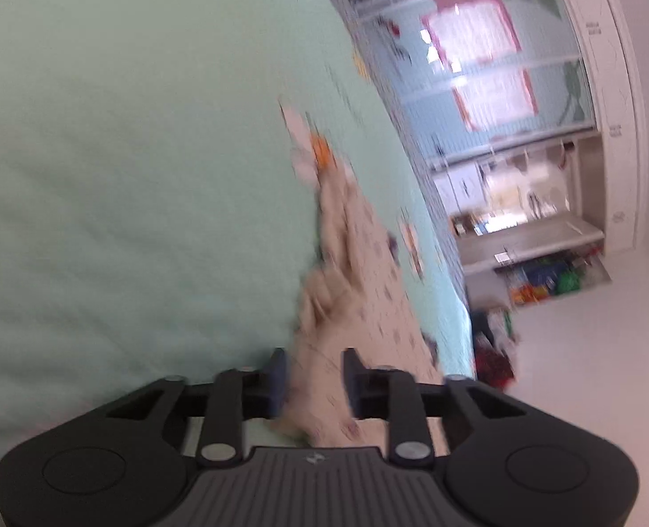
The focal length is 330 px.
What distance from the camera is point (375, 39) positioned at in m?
1.85

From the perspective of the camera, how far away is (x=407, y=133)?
1.08m

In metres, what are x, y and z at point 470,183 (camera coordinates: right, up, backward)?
(1.137, 0.626, -2.339)

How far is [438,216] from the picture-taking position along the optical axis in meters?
1.09

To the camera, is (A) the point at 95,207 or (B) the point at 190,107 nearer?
(A) the point at 95,207

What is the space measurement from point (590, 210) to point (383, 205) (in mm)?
3418

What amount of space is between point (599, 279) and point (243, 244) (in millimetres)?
3287

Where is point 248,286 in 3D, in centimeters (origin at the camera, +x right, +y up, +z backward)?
(-3.6, -1.0, -15.1)

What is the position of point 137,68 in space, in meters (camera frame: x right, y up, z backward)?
(-0.085, 0.091, -0.114)

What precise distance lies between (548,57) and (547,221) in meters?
1.85

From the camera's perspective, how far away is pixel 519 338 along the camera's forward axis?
7.381 feet

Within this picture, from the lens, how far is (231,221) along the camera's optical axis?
0.500 feet

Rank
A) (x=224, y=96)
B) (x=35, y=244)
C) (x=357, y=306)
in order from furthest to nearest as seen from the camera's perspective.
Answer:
(x=357, y=306)
(x=224, y=96)
(x=35, y=244)

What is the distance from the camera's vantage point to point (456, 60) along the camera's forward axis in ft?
5.97

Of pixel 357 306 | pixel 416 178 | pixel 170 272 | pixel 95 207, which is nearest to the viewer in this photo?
pixel 95 207

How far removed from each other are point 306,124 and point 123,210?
8.10 inches

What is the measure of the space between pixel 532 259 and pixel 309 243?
10.500ft

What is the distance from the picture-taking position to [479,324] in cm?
197.6

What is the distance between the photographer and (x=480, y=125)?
6.830 feet

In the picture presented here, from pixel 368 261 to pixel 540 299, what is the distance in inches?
115.22

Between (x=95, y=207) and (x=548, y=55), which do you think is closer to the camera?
(x=95, y=207)

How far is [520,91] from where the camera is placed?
1826 mm

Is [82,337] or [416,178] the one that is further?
[416,178]
